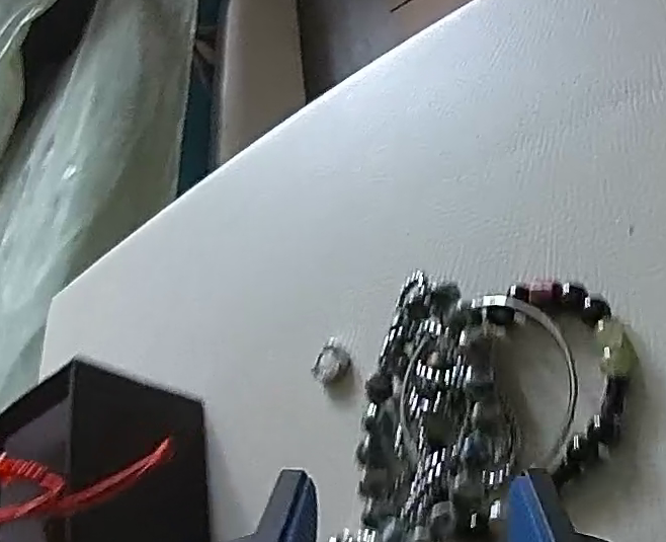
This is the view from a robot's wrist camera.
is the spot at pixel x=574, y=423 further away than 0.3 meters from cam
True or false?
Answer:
False
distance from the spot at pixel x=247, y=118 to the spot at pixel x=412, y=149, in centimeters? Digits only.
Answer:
55.2
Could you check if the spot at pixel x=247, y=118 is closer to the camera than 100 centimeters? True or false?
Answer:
True
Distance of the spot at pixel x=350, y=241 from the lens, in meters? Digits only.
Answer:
0.214
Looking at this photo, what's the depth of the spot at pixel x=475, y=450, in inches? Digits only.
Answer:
5.9
